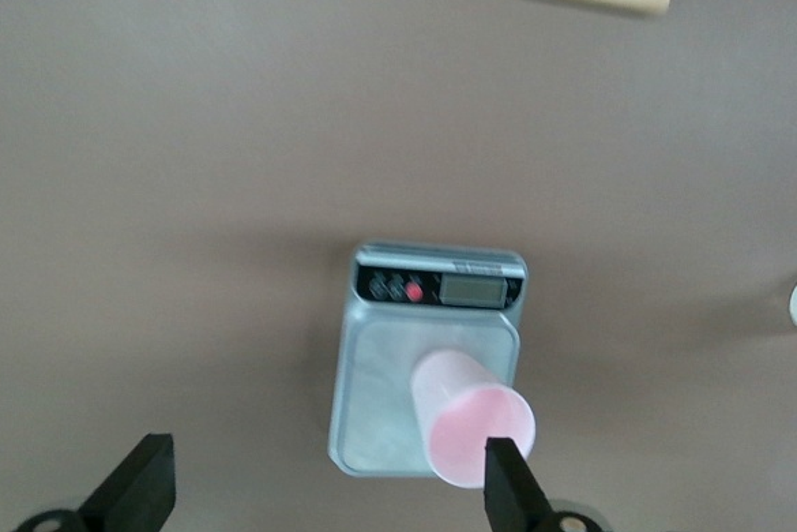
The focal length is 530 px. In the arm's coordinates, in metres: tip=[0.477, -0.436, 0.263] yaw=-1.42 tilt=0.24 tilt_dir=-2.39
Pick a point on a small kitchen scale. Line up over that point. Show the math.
Small kitchen scale: pixel (420, 300)
Where the gripper would land: (305, 233)
Gap right in the picture: about 0.089 m
Gap up in the picture: about -0.057 m
Picture right, in the arm's axes = (cos(yaw), sin(yaw)) = (cos(-1.42), sin(-1.42)) = (0.150, -0.989)
Picture up, in the arm's axes = (-sin(yaw), cos(yaw)) = (0.989, 0.150)
Move = gap right * picture right + gap up * picture up = 0.089 * (0.150, -0.989) + (-0.057) * (0.989, 0.150) = (-0.043, -0.097) m
New position = tip + move = (0.477, -0.436) + (-0.043, -0.097) = (0.434, -0.533) m
Distance to move = sqrt((-0.043)^2 + (-0.097)^2) = 0.106 m
Already lined up (within 0.02 m)? 0.106 >= 0.02, so no
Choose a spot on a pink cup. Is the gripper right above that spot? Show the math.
Pink cup: pixel (489, 412)
Where the gripper would land: (305, 233)
Gap right in the picture: about 0.112 m
Gap up in the picture: about -0.098 m
Picture right, in the arm's axes = (cos(yaw), sin(yaw)) = (cos(-1.42), sin(-1.42)) = (0.150, -0.989)
Picture up, in the arm's axes = (-sin(yaw), cos(yaw)) = (0.989, 0.150)
Move = gap right * picture right + gap up * picture up = 0.112 * (0.150, -0.989) + (-0.098) * (0.989, 0.150) = (-0.080, -0.125) m
New position = tip + move = (0.477, -0.436) + (-0.080, -0.125) = (0.397, -0.561) m
Distance to move = sqrt((-0.080)^2 + (-0.125)^2) = 0.148 m
Lined up (within 0.02 m)? 0.148 >= 0.02, so no
